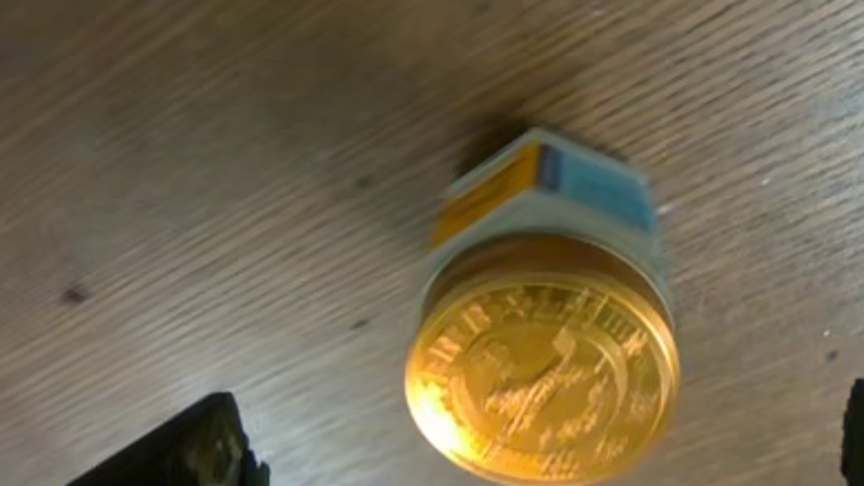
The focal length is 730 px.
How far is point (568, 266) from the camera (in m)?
0.098
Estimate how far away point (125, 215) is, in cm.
15.6
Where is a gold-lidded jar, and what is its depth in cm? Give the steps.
Location: (540, 368)
Edges: (428, 284), (675, 344)
Span in pixels = sqrt((675 - 428)^2 + (344 - 284)^2) = 254 px
True span ≈ 3.6 cm
Depth = focal length * true span / span in pixels = 730 * 3.6 / 254 = 10.3 cm
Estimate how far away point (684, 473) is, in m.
0.173
